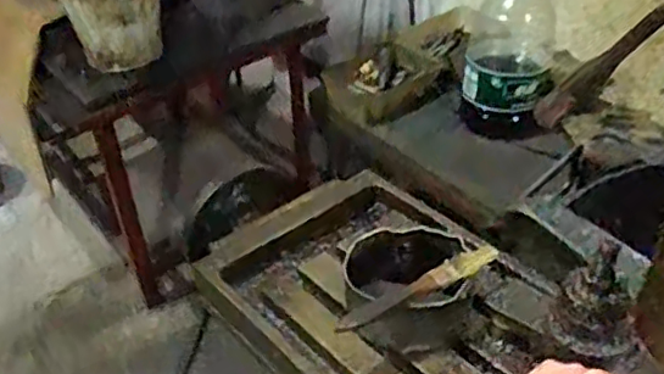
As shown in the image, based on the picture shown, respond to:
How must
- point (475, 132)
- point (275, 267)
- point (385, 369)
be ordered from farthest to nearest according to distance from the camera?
point (475, 132)
point (275, 267)
point (385, 369)

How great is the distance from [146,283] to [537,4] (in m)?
1.216

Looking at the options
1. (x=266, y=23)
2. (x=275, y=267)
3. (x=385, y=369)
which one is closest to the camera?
(x=385, y=369)

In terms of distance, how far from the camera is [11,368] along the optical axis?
174.6 centimetres

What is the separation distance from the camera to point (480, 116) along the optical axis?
1.605m

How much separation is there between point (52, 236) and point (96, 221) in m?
0.134

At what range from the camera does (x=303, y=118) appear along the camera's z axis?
74.83 inches

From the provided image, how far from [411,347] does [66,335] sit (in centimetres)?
147.8

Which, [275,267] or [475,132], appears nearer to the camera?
[275,267]

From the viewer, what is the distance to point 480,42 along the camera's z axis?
1.675 m

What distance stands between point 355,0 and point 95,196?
101.3 centimetres

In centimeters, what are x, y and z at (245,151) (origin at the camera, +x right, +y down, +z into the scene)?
(-29.1, -11.2, 229.3)

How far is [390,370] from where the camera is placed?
1.917 feet

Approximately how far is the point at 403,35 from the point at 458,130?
1.386 feet

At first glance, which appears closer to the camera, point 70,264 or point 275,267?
point 275,267

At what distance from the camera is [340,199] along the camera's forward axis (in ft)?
2.529

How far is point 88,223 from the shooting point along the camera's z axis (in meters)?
1.970

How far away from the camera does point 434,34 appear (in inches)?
76.87

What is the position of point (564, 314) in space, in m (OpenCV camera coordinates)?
(0.172, 0.097, 0.527)

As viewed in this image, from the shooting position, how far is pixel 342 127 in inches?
70.40

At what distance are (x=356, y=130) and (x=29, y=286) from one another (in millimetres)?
999

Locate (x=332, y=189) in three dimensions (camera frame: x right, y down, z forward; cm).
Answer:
(-0.2, 0.5, 78.3)
